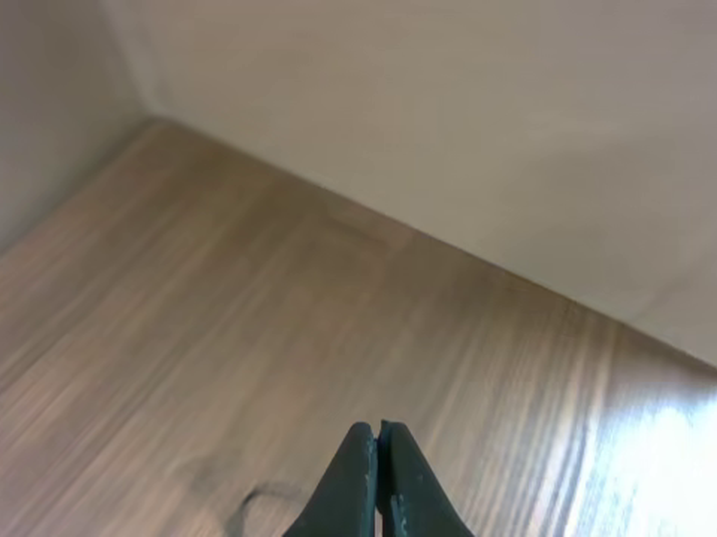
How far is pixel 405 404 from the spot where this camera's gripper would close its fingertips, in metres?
0.393

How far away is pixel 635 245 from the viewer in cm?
42.5

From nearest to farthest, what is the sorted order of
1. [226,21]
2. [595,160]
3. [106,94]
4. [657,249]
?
1. [595,160]
2. [657,249]
3. [226,21]
4. [106,94]

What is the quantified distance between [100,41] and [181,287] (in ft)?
0.981

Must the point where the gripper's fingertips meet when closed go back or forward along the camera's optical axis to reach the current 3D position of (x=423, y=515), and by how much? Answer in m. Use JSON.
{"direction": "back", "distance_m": 0.036}

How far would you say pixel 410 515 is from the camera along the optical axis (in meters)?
0.059

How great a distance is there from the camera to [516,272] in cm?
54.4

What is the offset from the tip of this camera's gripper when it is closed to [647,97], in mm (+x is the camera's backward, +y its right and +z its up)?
(-225, 194, 152)

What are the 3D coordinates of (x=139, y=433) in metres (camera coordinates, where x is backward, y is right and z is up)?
(-0.458, -0.203, -0.153)

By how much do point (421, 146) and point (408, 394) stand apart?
0.244m

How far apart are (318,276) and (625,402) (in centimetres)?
34.5

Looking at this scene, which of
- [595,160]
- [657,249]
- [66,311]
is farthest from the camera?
[66,311]

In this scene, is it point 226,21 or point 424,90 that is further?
point 226,21

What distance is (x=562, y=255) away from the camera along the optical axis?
19.10 inches

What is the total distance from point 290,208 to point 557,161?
0.318 meters

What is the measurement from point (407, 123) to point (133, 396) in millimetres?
371

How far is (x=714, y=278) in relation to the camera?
0.406m

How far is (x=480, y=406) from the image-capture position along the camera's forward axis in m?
0.472

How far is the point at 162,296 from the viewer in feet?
1.744

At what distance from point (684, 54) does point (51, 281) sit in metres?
0.609

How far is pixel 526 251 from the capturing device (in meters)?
0.508

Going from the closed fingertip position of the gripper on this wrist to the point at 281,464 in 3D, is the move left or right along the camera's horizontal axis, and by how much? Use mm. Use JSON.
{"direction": "left", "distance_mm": 74}

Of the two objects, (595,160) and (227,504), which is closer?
(595,160)

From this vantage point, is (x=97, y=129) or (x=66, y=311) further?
(x=97, y=129)

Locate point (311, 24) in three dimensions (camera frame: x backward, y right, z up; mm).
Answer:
(-425, -41, 214)

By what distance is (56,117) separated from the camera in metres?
0.558

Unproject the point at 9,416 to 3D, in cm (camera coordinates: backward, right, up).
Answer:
(-46.4, -32.5, -13.9)
